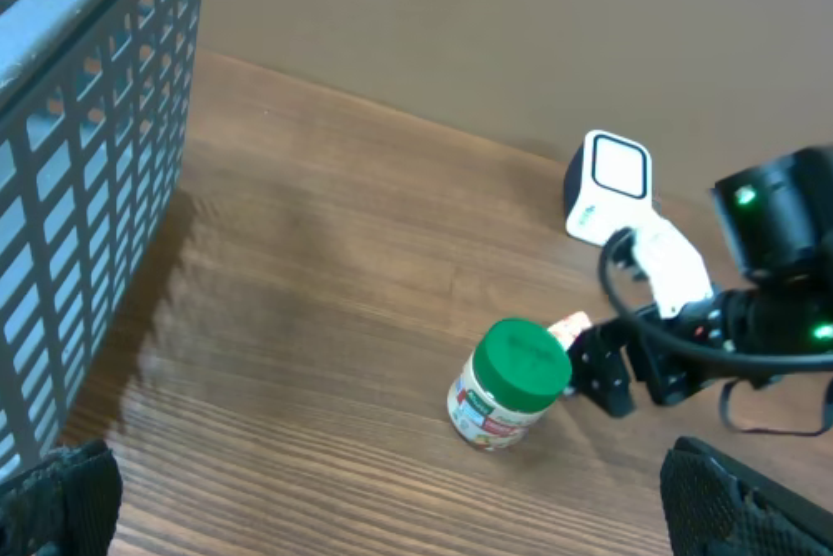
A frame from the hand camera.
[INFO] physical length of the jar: 0.101 m
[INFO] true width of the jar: 0.062 m
